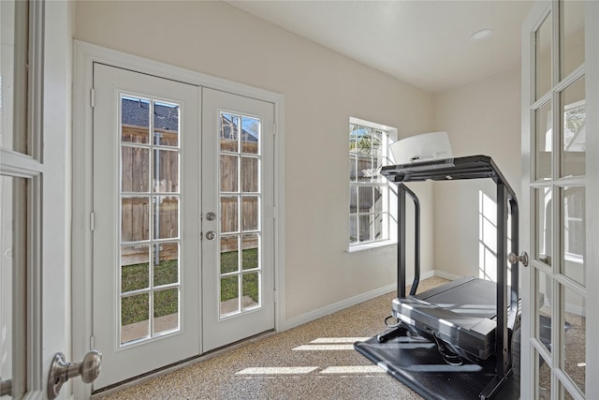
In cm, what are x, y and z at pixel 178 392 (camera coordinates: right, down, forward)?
(-78, 123, 177)

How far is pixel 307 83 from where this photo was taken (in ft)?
9.04

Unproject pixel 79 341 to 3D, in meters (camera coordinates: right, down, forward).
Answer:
(-1.35, 0.87, 1.69)

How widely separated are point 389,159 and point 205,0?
2.75 metres

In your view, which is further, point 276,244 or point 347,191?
point 347,191

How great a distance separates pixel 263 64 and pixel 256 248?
164 centimetres

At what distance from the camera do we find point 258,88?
239 cm

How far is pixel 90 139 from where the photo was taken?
1709 mm

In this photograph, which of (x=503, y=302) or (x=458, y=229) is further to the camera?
(x=458, y=229)

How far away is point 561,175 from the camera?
1021mm

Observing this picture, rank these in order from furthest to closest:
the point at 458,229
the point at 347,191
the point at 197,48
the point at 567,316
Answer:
the point at 458,229 > the point at 347,191 > the point at 197,48 > the point at 567,316

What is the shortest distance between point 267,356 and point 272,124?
1.94m

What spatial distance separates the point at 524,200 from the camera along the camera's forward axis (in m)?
1.36

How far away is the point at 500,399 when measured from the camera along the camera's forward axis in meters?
1.66

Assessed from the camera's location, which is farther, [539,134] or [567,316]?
[539,134]

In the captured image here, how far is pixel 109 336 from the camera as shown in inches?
69.8

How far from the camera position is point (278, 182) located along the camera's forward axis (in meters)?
2.51

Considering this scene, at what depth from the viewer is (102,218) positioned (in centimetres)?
175

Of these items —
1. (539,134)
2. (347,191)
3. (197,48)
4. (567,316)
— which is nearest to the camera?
(567,316)

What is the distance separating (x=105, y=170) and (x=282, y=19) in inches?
74.6

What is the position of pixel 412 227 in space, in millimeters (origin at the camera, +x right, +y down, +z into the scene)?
(1590, 383, 3883)

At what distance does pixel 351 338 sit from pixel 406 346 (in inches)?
17.9

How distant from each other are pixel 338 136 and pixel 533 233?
2.05m
